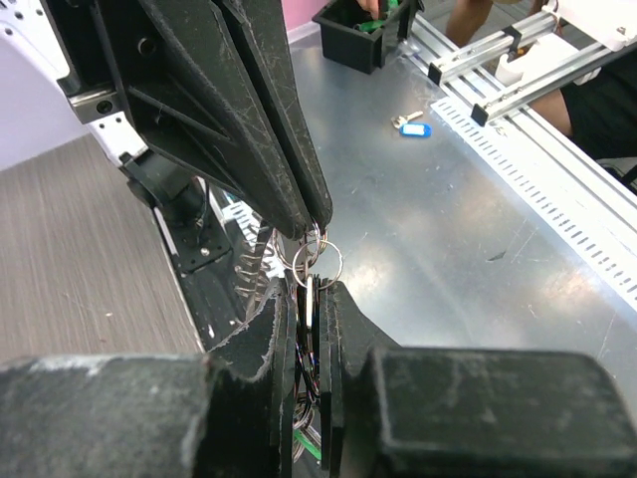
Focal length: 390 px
[request] In terms of distance from the camera, does pixel (610, 196) exceed pixel (486, 330)? Write 1 for yes and 0 for no.
[reply] 1
[request] Work out which of pixel (397, 48) and pixel (141, 16) is closer to the camera. Tell me briefly.
[reply] Of pixel (397, 48) and pixel (141, 16), the shallower in depth is pixel (141, 16).
[request] Pixel (395, 21): more than 20 in from the lens or not? Write 1 for yes and 0 for no.
[reply] 1
[request] Depth estimate for pixel (570, 244), please. Tell me briefly.
[reply] The camera sees pixel (570, 244) at a depth of 19.7 in.
[request] In the actual world, pixel (360, 211) is how far from pixel (141, 16)? Tell me briefly.
[reply] The 3D distance between pixel (360, 211) and pixel (141, 16) comes to 17.6 in.
[request] In this picture, how far from the camera is pixel (360, 211)? Tell me briefly.
[reply] Along the camera's viewing axis, pixel (360, 211) is 21.7 in out.
